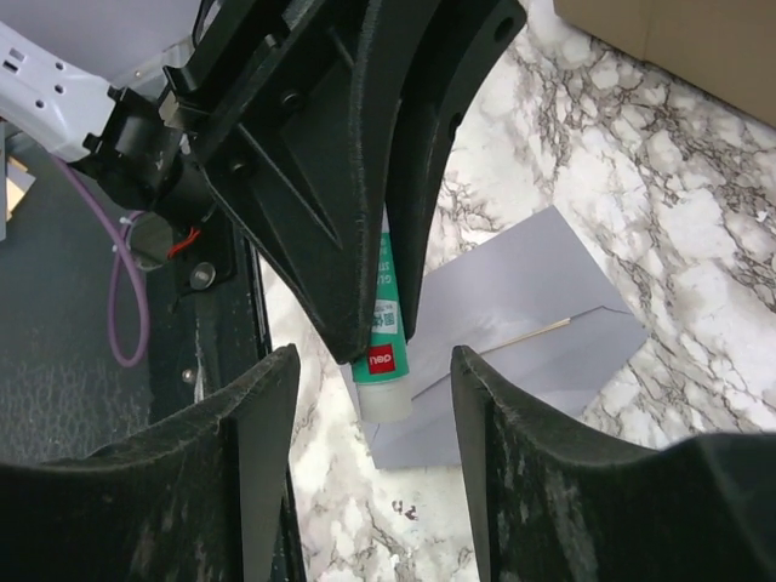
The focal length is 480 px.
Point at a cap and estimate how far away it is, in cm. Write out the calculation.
Location: (386, 400)
Opposite edges: (359, 405), (410, 398)
Span in pixels = √((410 − 359)² + (405 − 398)²) = 51 px
Actual span ≈ 1.7 cm
Distance = focal length × actual span / span in pixels = 480 × 1.7 / 51 = 16.0 cm
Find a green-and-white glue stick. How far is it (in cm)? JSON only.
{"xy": [381, 372], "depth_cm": 15.0}
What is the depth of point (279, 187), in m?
0.153
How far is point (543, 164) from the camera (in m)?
0.405
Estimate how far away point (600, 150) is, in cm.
39.1
